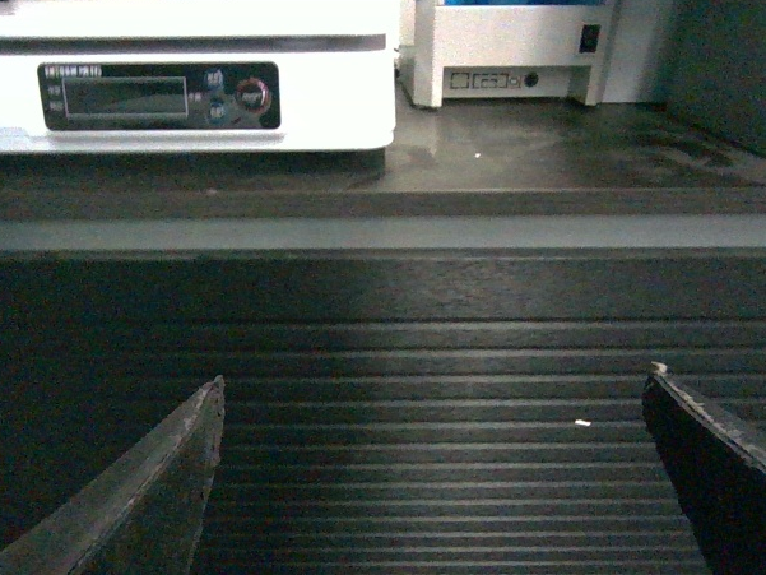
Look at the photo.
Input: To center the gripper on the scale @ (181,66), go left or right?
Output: Left
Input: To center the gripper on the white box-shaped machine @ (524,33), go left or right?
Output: Right
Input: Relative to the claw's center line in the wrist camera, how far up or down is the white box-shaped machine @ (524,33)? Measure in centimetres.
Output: 3 cm up
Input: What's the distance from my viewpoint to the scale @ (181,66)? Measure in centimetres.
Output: 28 cm
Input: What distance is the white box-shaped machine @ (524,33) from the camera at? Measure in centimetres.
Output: 44 cm
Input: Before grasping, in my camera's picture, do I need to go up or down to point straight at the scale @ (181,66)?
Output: Up
